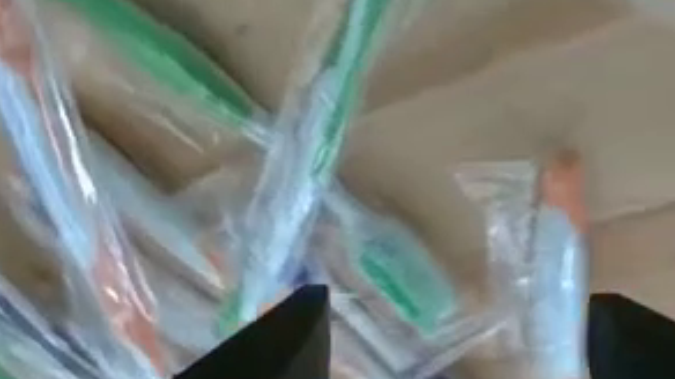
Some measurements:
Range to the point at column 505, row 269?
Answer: 6.9 in.
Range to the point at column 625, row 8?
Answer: 5.1 in.
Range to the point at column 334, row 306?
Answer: 7.9 in.
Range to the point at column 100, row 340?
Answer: 9.7 in.
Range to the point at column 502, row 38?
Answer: 5.5 in.
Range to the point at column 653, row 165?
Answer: 5.8 in.
